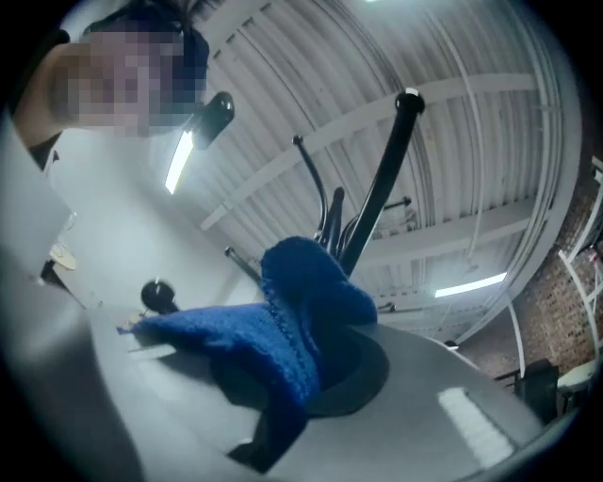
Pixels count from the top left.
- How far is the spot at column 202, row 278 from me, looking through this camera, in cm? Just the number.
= 251.4
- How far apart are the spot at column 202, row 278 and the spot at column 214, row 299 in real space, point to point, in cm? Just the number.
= 53.2
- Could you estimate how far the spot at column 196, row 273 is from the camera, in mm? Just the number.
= 2443
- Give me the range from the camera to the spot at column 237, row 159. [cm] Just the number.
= 169.4
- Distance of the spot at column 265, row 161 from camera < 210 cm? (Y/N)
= Y
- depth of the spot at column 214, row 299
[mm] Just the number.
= 2593
